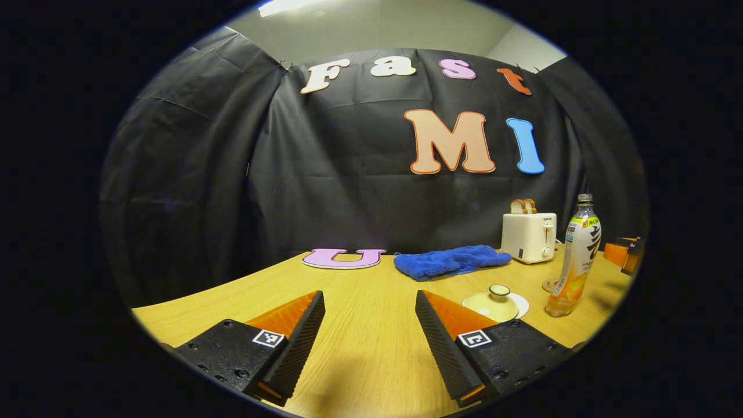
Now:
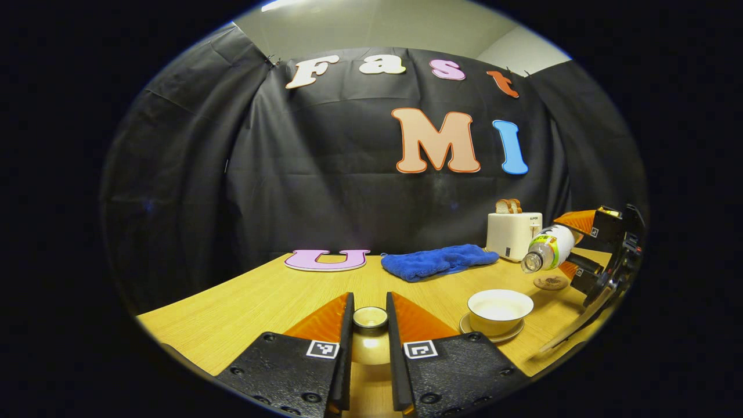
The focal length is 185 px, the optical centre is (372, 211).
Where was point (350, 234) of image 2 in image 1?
[368, 234]
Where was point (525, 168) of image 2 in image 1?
[541, 167]
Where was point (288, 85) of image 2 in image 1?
[302, 89]
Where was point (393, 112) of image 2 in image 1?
[406, 114]
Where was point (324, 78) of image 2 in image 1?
[337, 82]
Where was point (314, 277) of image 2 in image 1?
[328, 274]
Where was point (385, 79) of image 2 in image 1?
[397, 81]
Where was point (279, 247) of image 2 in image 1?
[299, 246]
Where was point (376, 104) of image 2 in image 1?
[389, 106]
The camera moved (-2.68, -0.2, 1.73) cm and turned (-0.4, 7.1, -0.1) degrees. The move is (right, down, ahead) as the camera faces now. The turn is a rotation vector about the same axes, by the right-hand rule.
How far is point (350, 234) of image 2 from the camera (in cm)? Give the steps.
Match in image 1: (368, 234)
Lens distortion: small
With the camera's turn undone = (368, 234) rotated by (0.4, -7.1, 0.1) degrees = (345, 233)
Shift in x = 345 − 350 = -5 px, too small to triangulate
Depth by eye ≈ 75.3 cm
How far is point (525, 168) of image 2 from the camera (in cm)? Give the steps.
Match in image 1: (541, 167)
Lens distortion: too large to triangulate
Depth by eye ≈ 69.7 cm
